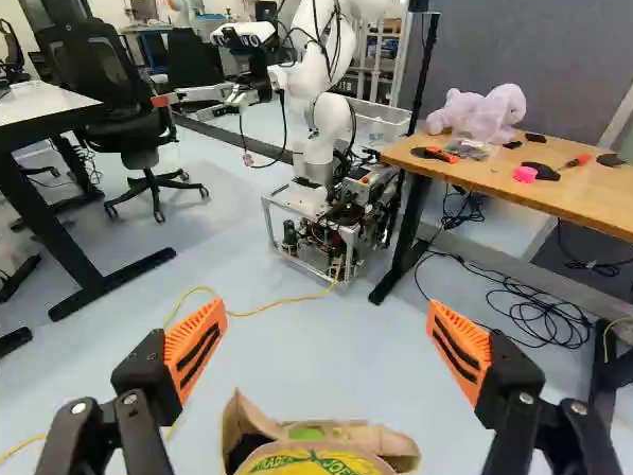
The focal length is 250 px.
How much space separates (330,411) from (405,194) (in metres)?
1.024

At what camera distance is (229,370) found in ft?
3.137

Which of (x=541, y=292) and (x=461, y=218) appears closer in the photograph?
(x=461, y=218)

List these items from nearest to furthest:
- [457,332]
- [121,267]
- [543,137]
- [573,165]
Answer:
1. [457,332]
2. [573,165]
3. [543,137]
4. [121,267]

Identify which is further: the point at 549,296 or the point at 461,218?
the point at 549,296

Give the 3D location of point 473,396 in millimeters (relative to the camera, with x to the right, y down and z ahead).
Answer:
(78, 79, 117)

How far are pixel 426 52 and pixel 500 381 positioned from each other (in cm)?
106.4

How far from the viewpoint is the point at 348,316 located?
112.1cm

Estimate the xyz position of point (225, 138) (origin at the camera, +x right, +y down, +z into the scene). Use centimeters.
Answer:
(-105.8, -115.0, 307.6)

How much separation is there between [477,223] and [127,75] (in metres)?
1.863

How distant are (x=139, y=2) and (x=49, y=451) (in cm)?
610.5

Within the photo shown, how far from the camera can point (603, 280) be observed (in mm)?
997

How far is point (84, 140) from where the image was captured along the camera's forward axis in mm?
1589

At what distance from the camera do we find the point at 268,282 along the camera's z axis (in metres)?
1.302

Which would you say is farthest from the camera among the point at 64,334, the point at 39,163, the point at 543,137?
the point at 39,163

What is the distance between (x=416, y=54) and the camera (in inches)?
44.75

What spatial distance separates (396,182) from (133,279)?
56.21 inches

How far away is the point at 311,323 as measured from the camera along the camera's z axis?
1.103 meters

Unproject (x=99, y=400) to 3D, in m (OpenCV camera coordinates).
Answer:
(-0.778, 0.582, 0.878)

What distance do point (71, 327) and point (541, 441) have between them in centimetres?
160.3

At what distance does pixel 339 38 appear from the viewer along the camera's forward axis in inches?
30.34

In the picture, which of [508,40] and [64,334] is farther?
[64,334]

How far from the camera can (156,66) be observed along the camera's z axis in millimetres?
5108
